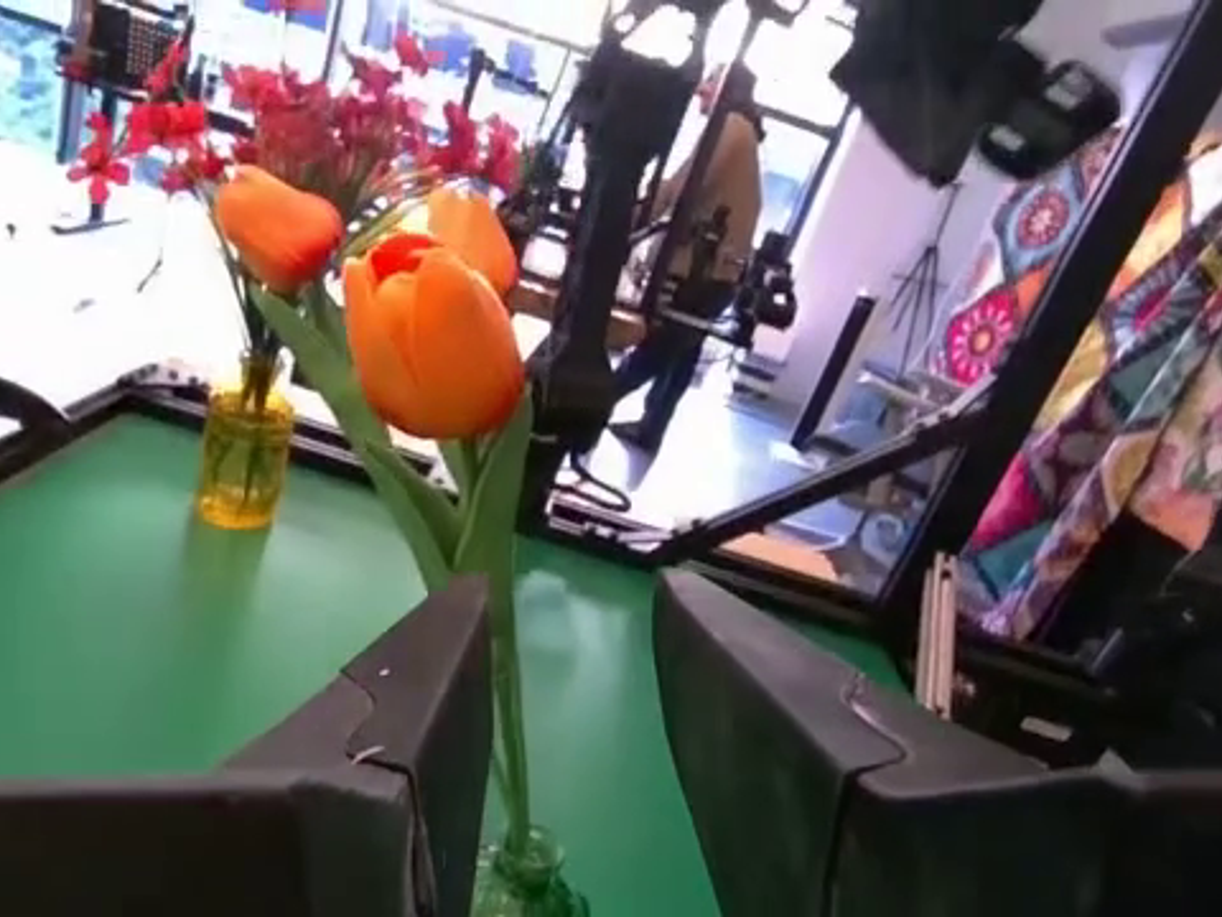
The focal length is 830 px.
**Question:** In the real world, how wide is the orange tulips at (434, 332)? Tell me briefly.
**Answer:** Roughly 32 mm.

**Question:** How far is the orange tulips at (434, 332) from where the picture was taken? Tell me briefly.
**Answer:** Roughly 158 mm from the viewpoint.

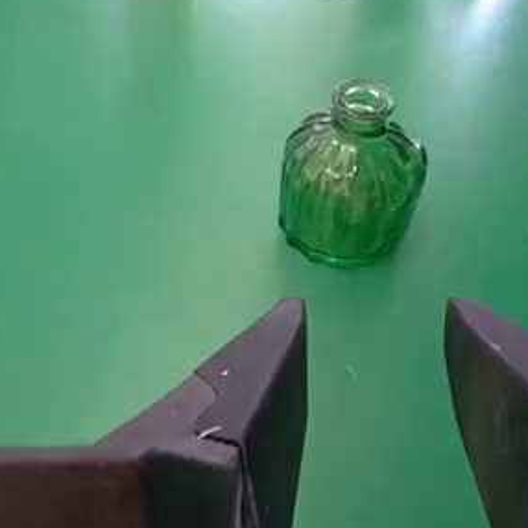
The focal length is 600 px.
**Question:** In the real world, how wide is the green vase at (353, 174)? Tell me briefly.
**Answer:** Roughly 65 mm.

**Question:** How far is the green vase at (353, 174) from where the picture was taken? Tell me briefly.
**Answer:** Roughly 261 mm from the viewpoint.

